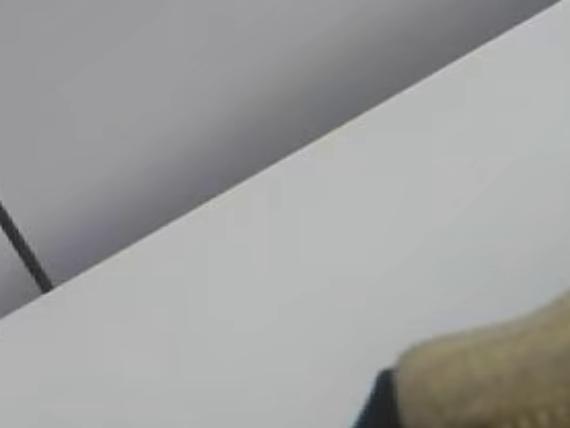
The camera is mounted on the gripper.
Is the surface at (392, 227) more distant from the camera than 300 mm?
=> Yes.
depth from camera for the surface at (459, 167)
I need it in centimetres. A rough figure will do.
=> Approx. 45 cm.
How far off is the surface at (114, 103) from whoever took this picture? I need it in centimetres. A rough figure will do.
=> Approx. 46 cm.
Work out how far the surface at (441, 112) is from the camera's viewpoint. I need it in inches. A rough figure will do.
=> Approx. 19 in.
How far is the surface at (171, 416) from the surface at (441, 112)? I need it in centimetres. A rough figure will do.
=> Approx. 19 cm.
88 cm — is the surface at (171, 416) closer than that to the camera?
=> Yes.
